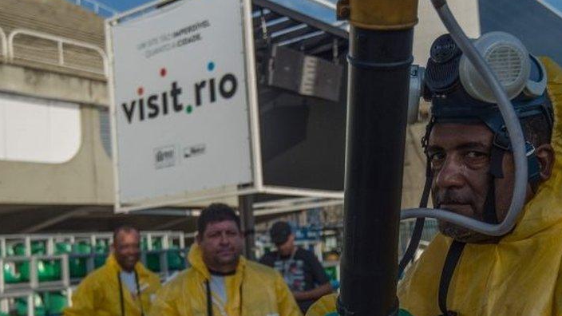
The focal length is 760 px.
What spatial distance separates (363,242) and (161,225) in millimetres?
21921

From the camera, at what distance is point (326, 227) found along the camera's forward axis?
54.9ft

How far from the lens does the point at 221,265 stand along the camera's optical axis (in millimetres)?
4293

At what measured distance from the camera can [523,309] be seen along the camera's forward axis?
1.51 meters

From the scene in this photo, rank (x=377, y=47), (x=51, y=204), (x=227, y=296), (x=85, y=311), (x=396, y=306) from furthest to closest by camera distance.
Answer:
1. (x=51, y=204)
2. (x=85, y=311)
3. (x=227, y=296)
4. (x=396, y=306)
5. (x=377, y=47)

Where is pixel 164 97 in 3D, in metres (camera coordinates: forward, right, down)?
(6.30, -0.96, -0.49)

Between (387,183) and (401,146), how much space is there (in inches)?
2.3

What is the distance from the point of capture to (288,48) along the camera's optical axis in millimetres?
6556

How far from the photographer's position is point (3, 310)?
9.64m

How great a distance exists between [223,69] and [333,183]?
6.23 feet

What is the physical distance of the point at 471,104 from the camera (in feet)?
5.27

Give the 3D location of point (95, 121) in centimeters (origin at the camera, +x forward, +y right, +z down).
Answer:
(1817, -437, -85)

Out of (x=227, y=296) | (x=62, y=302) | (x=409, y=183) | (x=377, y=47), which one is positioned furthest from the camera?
(x=62, y=302)

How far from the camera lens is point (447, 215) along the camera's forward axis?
151 centimetres

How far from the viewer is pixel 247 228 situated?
671 cm

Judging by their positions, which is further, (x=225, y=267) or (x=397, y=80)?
(x=225, y=267)

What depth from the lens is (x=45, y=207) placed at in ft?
59.2

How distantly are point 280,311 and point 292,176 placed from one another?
2336mm

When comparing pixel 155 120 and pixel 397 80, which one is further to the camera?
pixel 155 120

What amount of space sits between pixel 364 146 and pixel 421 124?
1.37m

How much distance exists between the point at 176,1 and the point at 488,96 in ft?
16.9

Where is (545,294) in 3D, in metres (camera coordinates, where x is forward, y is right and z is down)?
(1.49, 0.52, 0.27)

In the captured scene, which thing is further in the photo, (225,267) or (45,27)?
(45,27)
